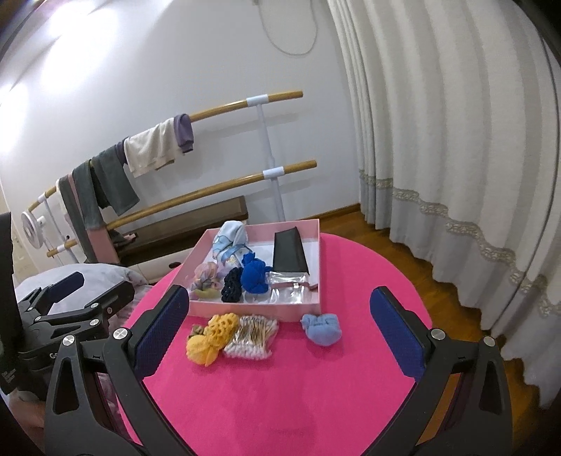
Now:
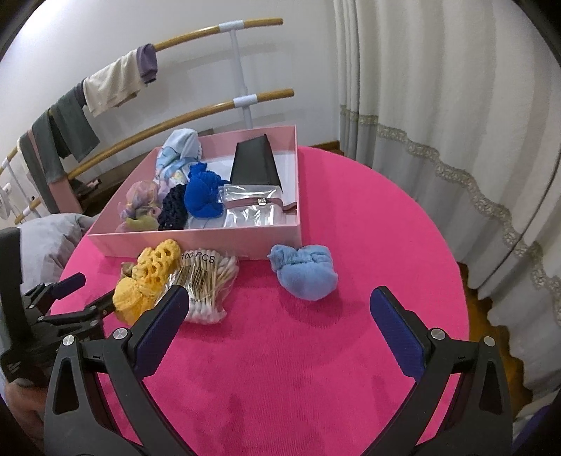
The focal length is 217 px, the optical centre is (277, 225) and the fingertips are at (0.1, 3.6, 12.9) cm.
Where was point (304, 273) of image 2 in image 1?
[321, 330]
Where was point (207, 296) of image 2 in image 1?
[260, 344]
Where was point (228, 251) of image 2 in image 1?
[272, 316]
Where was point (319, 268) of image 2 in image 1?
[330, 328]
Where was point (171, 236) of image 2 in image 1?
[232, 307]
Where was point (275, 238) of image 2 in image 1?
[304, 310]
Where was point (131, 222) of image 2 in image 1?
[199, 292]
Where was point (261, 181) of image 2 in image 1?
[294, 268]
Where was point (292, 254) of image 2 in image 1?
[314, 319]
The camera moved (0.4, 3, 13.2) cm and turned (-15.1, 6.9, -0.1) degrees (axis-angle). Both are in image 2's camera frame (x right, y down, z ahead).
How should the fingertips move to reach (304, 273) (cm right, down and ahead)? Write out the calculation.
Same point in image 1: (321, 330)
Lens distortion: too large to triangulate
Depth ≈ 16.0 cm
Right of the camera = (x − centre x) × depth / focal length = (304 − 277) × 16.0 / 217 = 2.0 cm
Down from the camera = (y − centre y) × depth / focal length = (273 − 225) × 16.0 / 217 = 3.5 cm
Offset = (right, down, depth) − fingertips = (2.0, 3.5, 16.0) − (0.1, 3.6, 12.9) = (1.9, -0.1, 3.1) cm
Between the fingers? no
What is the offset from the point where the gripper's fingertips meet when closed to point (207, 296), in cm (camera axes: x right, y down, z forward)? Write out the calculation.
Same point in image 1: (260, 344)
Lens distortion: too large to triangulate
Depth ≈ 17.1 cm
Right of the camera ≈ -6.0 cm
Down from the camera ≈ 6.0 cm
Offset = (right, down, depth) − fingertips = (-6.0, 6.0, 17.1) − (0.1, 3.6, 12.9) = (-6.1, 2.4, 4.2) cm
Between the fingers? no
